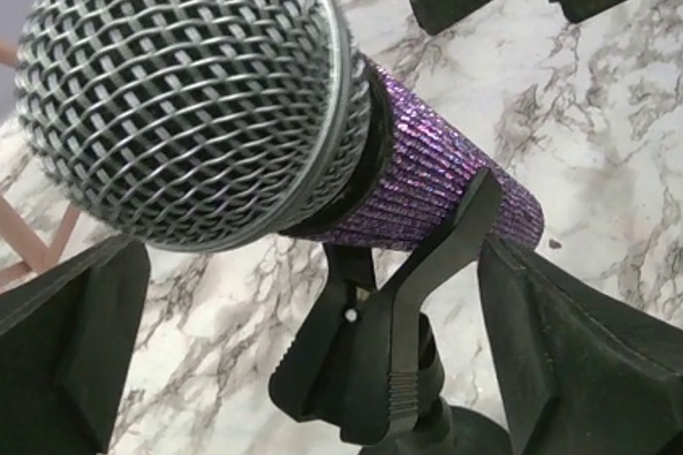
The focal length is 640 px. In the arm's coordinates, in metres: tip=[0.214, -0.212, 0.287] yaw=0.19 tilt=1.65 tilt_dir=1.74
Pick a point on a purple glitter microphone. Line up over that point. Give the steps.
Purple glitter microphone: at (203, 107)
Going straight down, the gripper lands at: (337, 318)
Gap right in the picture ≈ 0.002 m
Gap up in the picture ≈ -0.026 m (measured in the arm's xy plane; from this camera angle, the point appears above the landing spot)
Picture right, in the arm's axes = (cos(yaw), sin(yaw)) = (cos(0.19), sin(0.19)) = (0.982, 0.189)
Picture up, in the arm's axes = (-sin(yaw), cos(yaw)) = (-0.189, 0.982)
Move = gap right × picture right + gap up × picture up = 0.002 × (0.982, 0.189) + (-0.026) × (-0.189, 0.982) = (0.007, -0.025) m
Target = tip + move = (0.214, -0.212) + (0.007, -0.025) = (0.221, -0.237) m
Length of the move = √(0.007² + (-0.025)²) = 0.026 m
Lined up before moving (within 0.02 m)? 0.026 ≥ 0.02, so no
